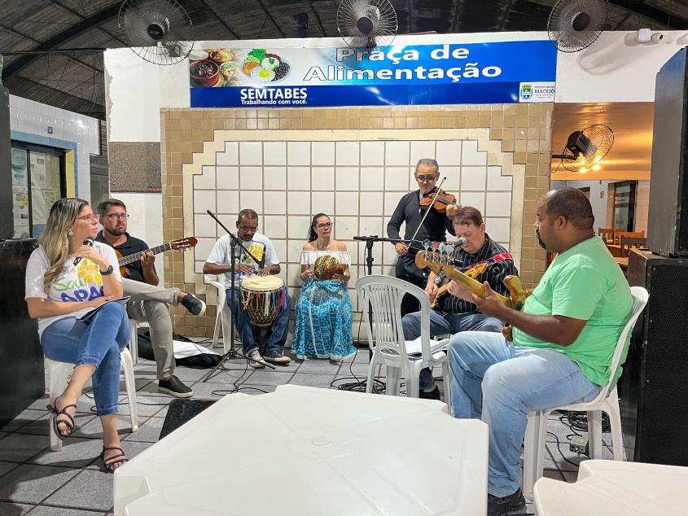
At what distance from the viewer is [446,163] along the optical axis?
14.8 ft

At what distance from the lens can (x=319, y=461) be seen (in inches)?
37.6

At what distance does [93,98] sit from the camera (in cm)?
1082

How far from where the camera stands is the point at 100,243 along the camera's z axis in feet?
9.11

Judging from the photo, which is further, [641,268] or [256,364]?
[256,364]

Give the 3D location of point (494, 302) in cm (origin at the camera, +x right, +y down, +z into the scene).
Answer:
(64, 19, 209)

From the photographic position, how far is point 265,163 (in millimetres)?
4723

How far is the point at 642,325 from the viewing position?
2.11 meters

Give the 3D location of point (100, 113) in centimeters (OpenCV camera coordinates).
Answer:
(-600, -356, 1201)

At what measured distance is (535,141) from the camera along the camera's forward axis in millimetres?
4383

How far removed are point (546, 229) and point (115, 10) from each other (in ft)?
27.4

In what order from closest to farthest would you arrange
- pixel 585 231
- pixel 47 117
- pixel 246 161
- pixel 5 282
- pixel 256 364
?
pixel 585 231 < pixel 5 282 < pixel 256 364 < pixel 246 161 < pixel 47 117

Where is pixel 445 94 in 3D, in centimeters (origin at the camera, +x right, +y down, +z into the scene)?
(93, -150, 447)

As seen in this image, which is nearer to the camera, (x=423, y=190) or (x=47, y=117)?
(x=423, y=190)

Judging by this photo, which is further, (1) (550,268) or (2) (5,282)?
(2) (5,282)

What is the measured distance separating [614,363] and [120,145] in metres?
4.60

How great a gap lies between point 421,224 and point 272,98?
1.90m

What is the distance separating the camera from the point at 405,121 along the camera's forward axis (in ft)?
14.9

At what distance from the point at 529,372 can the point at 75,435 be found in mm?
2403

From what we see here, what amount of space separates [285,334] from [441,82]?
268 centimetres

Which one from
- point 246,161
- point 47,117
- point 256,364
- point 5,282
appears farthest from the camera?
point 47,117

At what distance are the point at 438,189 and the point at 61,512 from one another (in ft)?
10.9

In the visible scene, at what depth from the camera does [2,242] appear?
285 cm
